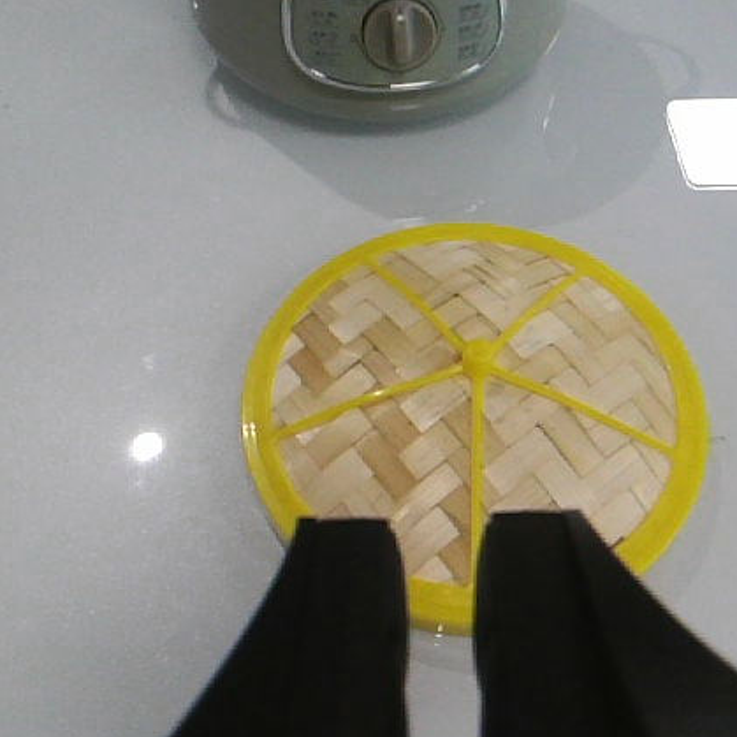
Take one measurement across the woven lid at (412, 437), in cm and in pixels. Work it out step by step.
Actual span ≈ 21.5 cm
Edges: (261, 491), (679, 343)
Apparent span = √((679 − 261)² + (491 − 343)²) = 443 px
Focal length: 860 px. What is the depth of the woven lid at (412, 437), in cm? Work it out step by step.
Depth = focal length × actual span / apparent span = 860 × 21.5 / 443 = 41.7 cm
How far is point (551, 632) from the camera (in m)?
0.092
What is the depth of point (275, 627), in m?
0.091
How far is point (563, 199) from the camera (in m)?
0.517
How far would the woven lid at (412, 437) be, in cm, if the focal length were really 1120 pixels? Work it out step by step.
Depth = focal length × actual span / apparent span = 1120 × 21.5 / 443 = 54.4 cm
